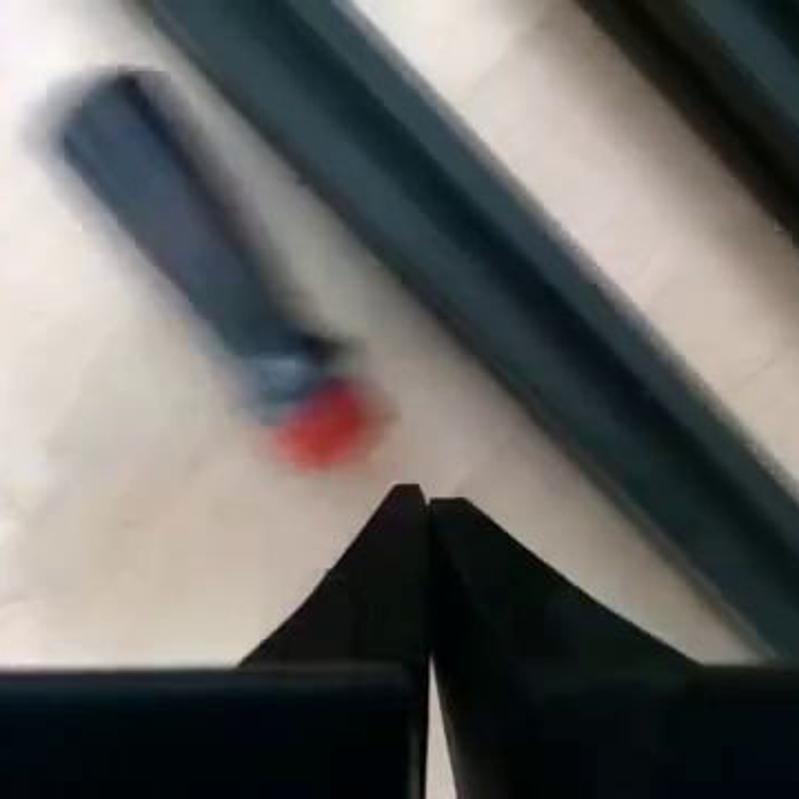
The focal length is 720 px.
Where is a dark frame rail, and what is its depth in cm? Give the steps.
Location: (547, 289)
Endpoints: (493, 374), (595, 278)
Apparent size = √((595 - 493)² + (374 - 278)²) = 140 px
True size ≈ 2.0 cm
Depth = focal length × true size / apparent size = 720 × 2.0 / 140 = 10.3 cm
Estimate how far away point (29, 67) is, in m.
0.12
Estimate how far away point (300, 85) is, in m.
0.10
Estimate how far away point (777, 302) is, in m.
0.12
